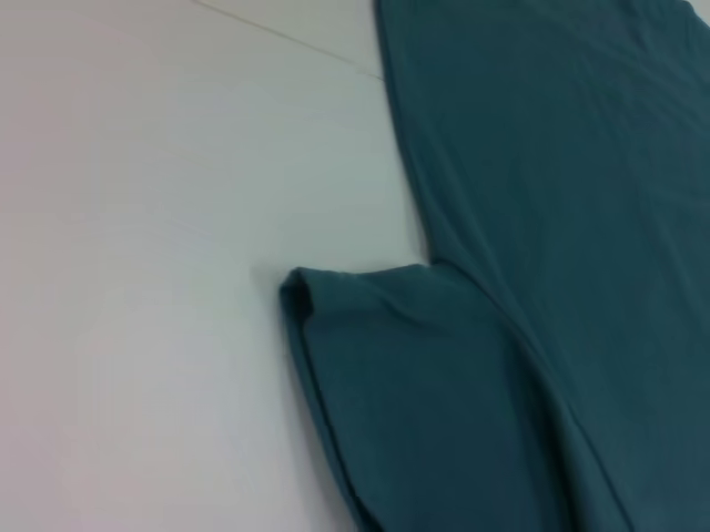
Of the two, the spot at pixel (500, 295) and the sleeve located at (422, 378), the one nearest the camera is the sleeve located at (422, 378).
Seen from the camera, the spot at pixel (345, 268) lies at a depth of 25.9 cm.
The spot at pixel (102, 403) is at a depth of 18.5 cm.
From the lens, the spot at pixel (666, 63) is about 57.7 cm away.
